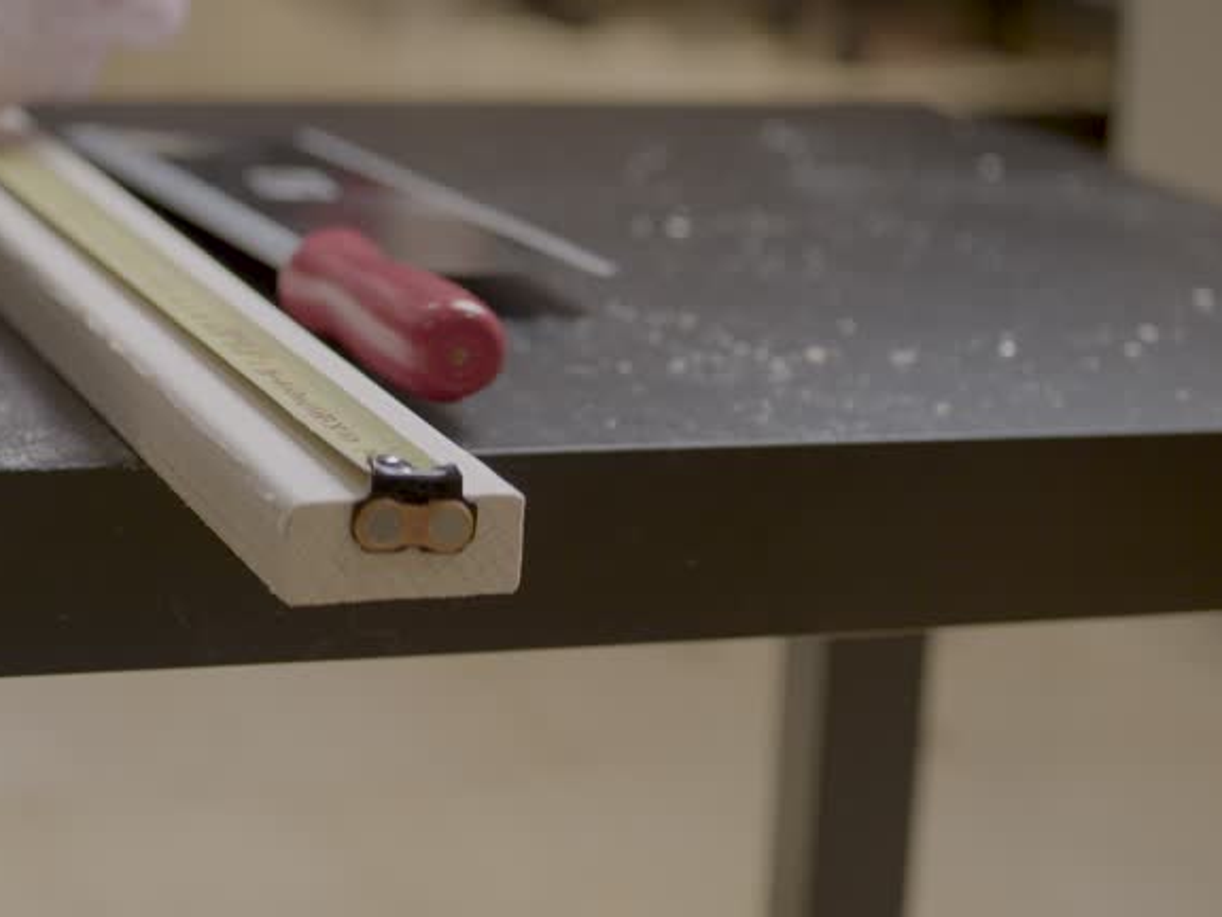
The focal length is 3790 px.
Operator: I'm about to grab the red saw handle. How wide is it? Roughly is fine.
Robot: 3 centimeters.
